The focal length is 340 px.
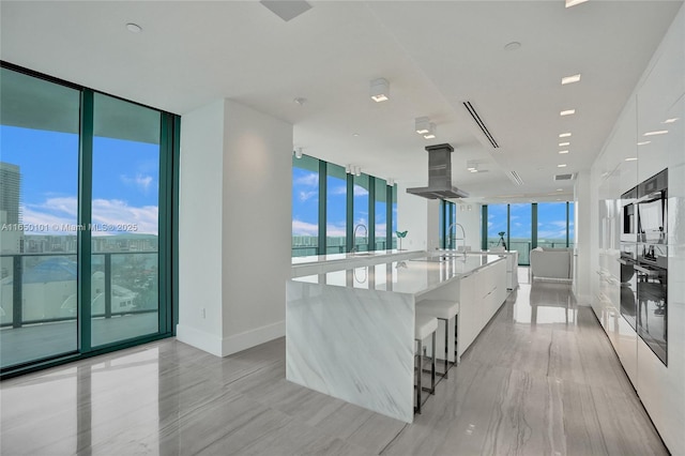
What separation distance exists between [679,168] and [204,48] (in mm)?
3106

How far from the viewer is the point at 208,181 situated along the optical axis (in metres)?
3.72

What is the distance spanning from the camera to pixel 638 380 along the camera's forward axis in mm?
2545

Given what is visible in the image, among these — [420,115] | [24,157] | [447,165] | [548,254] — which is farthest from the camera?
[548,254]

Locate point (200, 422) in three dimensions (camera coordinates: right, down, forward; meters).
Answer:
(-0.94, 1.29, 2.25)

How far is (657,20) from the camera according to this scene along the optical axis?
1838 millimetres

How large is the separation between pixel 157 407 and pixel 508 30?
11.0 ft

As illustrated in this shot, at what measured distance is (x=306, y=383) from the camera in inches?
109

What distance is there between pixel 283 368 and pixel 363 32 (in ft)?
9.39

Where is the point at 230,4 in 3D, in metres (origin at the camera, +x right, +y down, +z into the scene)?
(-0.69, -1.37, 2.09)

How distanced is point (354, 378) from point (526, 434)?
44.8 inches

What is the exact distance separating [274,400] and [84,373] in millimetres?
1869

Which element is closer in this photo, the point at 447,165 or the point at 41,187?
the point at 41,187

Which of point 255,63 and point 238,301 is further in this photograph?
point 238,301

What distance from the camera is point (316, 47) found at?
8.35 ft

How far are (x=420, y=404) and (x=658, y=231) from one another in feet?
6.14

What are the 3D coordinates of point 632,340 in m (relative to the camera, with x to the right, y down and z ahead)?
(2.33, 0.91, 2.73)

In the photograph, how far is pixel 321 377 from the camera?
2.69 metres

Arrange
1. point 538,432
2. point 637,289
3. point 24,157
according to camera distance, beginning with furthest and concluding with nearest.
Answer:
1. point 24,157
2. point 637,289
3. point 538,432

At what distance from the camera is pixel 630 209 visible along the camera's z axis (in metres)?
2.68

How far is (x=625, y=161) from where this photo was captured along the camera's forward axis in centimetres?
294

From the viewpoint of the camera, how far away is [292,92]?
11.1ft
